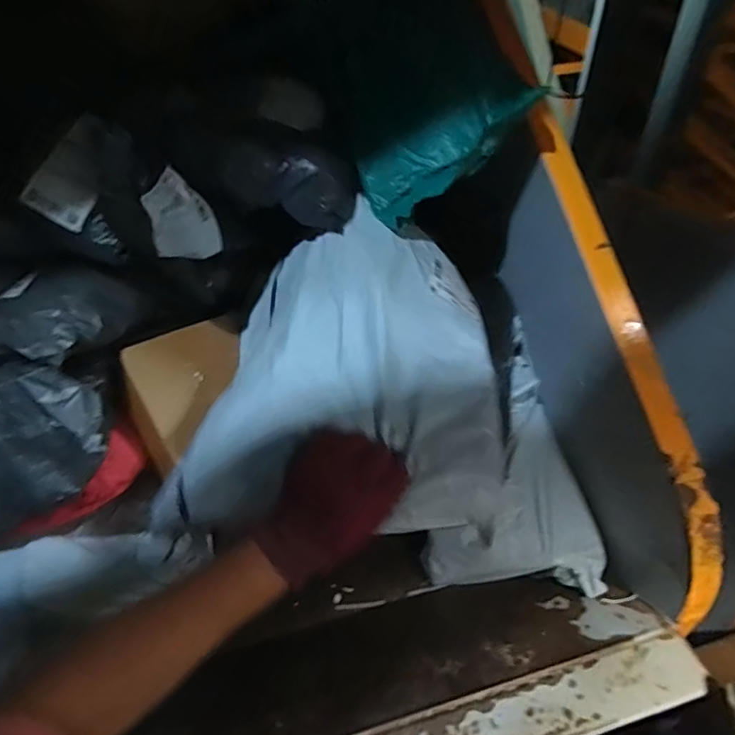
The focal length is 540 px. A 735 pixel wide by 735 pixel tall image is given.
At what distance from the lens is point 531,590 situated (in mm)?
672

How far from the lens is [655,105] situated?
2447mm

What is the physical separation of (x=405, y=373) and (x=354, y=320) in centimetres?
7.9

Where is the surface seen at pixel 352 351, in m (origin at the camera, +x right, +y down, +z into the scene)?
(-0.015, -0.015, 0.523)

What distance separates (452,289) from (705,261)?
4.339 feet

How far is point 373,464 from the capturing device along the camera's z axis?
0.39 metres

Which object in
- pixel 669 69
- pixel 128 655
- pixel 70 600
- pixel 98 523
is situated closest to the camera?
pixel 128 655

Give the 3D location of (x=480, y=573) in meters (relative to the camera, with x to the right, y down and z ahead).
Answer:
(0.140, 0.257, 0.665)

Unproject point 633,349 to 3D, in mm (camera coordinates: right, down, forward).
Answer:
(275, -17, 578)

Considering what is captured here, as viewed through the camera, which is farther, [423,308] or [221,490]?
[423,308]

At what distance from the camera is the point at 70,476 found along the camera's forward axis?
545 millimetres

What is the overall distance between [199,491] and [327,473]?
17.0 centimetres

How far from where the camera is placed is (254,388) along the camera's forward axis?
52.3cm

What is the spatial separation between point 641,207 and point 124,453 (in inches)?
62.97

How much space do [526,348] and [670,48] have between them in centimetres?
219.1

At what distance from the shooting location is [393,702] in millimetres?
536

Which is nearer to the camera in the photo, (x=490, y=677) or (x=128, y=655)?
(x=128, y=655)

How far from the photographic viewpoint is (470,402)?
50.9 centimetres

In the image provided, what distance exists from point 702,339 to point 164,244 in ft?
4.23

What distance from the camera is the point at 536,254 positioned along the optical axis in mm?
721

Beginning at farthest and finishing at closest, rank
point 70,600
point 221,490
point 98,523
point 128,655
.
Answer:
point 98,523 > point 70,600 > point 221,490 > point 128,655

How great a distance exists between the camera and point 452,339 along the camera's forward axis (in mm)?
561

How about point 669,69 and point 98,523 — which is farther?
point 669,69
